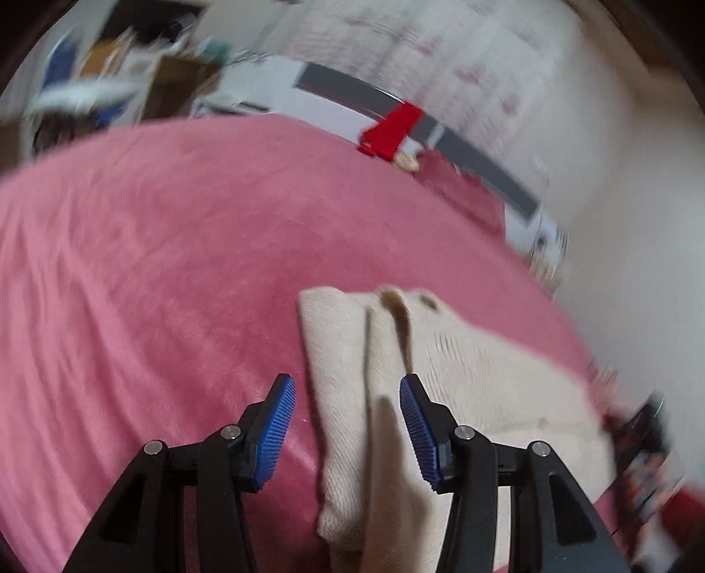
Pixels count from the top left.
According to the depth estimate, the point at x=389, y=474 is 117 millimeters from the camera.
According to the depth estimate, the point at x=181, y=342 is 129 millimeters from the camera.
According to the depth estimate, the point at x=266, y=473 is 72 millimeters from the camera.
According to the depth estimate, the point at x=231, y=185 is 290 millimeters from the camera.
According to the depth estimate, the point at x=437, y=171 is 1427 millimeters from the camera.
